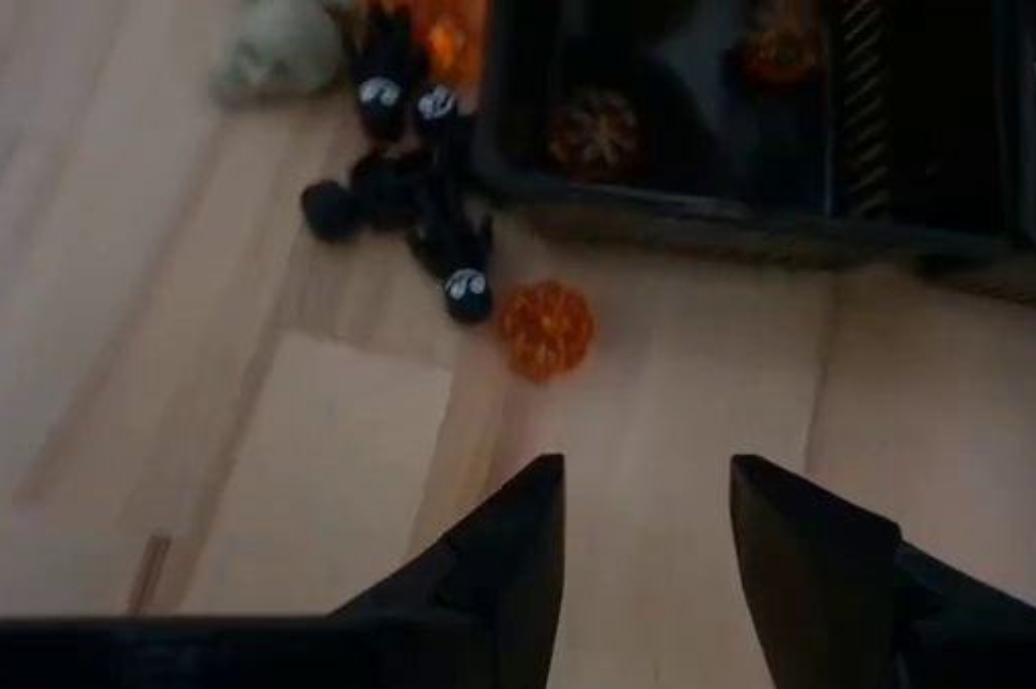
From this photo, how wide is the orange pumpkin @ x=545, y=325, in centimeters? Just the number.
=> 2.4
